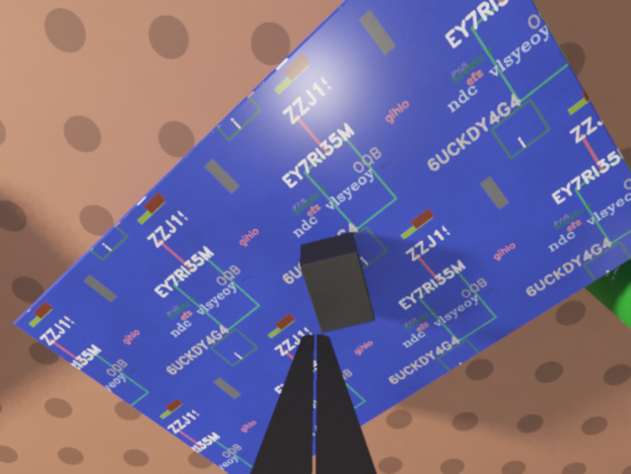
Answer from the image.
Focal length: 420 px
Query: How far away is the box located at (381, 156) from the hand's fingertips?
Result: 63 mm
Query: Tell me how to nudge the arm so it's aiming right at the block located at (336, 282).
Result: 7 mm to the right / 18 mm up
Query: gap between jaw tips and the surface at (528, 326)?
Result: 183 mm
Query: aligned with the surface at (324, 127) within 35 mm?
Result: Nope
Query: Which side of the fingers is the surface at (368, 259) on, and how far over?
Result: 19 mm to the right
